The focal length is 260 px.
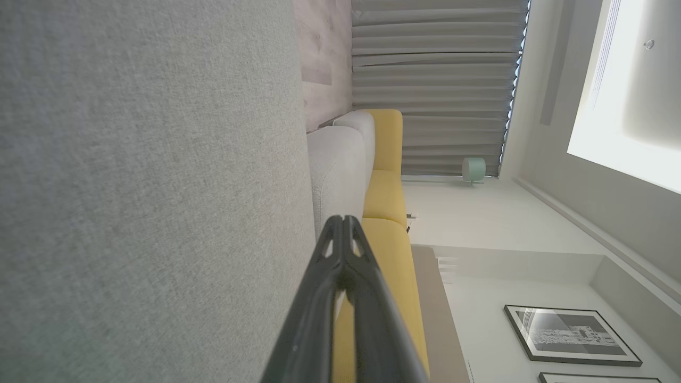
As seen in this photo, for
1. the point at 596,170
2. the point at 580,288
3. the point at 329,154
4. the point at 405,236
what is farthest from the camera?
the point at 596,170

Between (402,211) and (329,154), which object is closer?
(329,154)

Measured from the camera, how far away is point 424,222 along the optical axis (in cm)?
238.0

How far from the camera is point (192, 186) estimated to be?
0.487 feet

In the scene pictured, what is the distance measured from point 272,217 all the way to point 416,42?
3.611 m

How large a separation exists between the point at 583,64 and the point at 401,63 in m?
1.845

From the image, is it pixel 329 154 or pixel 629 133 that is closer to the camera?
pixel 329 154

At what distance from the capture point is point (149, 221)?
0.122 m

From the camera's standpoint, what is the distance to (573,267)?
1.890 m

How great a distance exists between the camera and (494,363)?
4.587ft

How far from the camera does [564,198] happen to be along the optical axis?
2.594m

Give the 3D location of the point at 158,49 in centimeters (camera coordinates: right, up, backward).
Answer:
(-9.0, 7.6, -12.4)

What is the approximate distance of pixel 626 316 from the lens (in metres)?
1.605

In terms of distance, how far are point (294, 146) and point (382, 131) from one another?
8.751 feet

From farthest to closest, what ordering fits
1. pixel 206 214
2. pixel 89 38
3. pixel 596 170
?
pixel 596 170, pixel 206 214, pixel 89 38

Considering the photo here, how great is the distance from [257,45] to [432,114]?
357.7 cm

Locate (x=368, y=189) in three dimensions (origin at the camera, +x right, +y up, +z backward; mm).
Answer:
(244, 116, -2256)

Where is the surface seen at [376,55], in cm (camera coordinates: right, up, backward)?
(45.3, 185.9, -322.9)

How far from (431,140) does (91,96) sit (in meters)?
3.766

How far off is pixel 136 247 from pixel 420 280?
1.707 metres

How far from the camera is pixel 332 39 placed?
7.016 ft

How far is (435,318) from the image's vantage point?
4.478 feet

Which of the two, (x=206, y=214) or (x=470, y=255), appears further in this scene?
(x=470, y=255)
